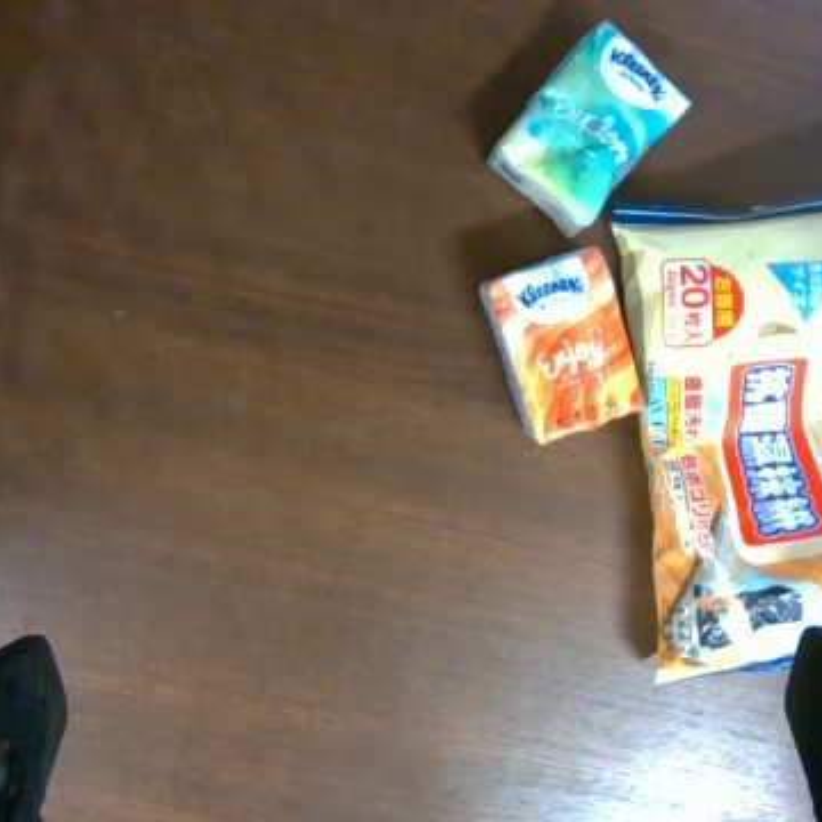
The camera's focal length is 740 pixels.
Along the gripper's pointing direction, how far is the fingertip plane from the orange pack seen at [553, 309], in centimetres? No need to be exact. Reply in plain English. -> Counting only the direction the gripper points, the orange pack seen at [553, 309] is ahead of the jaw tips by 23 cm.
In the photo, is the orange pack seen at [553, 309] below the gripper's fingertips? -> No.
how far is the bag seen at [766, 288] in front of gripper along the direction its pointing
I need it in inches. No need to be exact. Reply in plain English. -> The gripper's remaining advance to be level with the bag seen at [766, 288] is 9 in.
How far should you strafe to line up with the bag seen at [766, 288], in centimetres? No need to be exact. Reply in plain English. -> The lateral move that lines the hand up with the bag seen at [766, 288] is 14 cm right.
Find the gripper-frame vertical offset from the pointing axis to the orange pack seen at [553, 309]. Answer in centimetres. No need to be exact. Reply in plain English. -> The up/down move of the end effector in its own frame that lines it up with the orange pack seen at [553, 309] is 3 cm down.
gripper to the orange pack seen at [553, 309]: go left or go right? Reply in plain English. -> To bring the tool in line with the orange pack seen at [553, 309], nudge it right.
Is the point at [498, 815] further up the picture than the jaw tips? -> No.
